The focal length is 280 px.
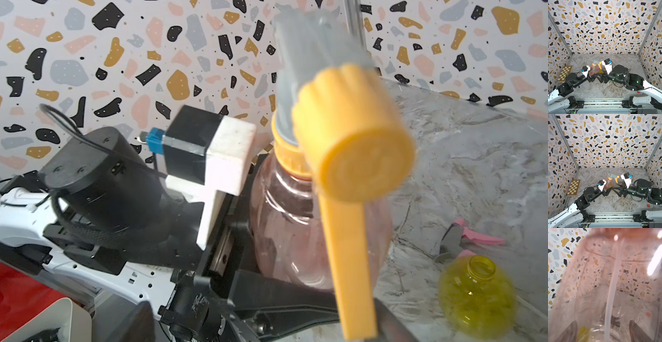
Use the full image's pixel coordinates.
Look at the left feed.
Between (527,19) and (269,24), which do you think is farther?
(269,24)

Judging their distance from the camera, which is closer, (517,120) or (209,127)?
(209,127)

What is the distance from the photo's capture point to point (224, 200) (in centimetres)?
18.5

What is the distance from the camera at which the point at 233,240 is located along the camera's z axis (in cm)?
19.0

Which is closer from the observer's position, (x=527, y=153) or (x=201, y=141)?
(x=201, y=141)

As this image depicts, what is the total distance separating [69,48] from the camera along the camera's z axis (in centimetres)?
49.9

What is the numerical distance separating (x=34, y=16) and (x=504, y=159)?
918 mm

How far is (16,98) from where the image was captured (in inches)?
19.03

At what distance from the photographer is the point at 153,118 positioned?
639 mm

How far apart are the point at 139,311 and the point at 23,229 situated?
0.323 metres

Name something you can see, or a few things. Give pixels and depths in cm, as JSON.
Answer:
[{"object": "yellow bottle", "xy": [476, 300], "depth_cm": 37.1}, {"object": "pink-triggered nozzle", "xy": [482, 240], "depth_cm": 48.4}]

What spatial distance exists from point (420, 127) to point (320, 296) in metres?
0.657

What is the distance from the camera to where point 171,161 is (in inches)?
5.80

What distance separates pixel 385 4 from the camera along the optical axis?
2.413ft

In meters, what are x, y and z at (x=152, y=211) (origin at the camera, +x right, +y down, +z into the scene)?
(-0.097, 0.029, 0.217)

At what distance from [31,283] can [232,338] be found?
541 millimetres

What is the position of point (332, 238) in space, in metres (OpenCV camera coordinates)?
(0.014, 0.016, 0.071)

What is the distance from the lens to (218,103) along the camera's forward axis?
0.714m
